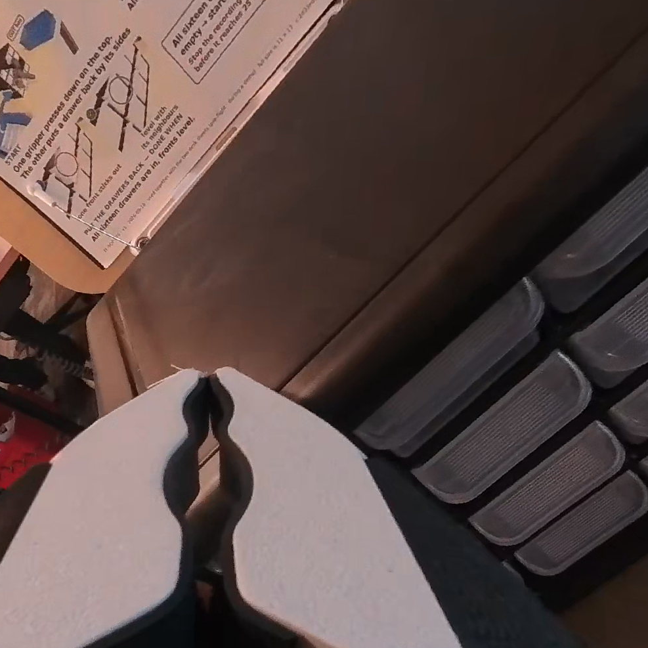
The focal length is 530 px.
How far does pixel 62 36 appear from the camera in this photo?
1.171ft

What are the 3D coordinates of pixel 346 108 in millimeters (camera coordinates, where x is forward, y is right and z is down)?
(198, 4, -68)

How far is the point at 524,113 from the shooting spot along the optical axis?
0.143 meters

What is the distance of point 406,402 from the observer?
0.463ft

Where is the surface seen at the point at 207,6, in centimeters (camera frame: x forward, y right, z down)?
(37.6, -8.2, -19.8)

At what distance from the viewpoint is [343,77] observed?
0.699ft

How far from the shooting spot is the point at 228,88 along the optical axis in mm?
394

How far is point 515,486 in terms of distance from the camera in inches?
7.90

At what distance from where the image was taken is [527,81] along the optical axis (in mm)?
149

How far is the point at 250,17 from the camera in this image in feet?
1.262

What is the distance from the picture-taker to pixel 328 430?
10.3 centimetres
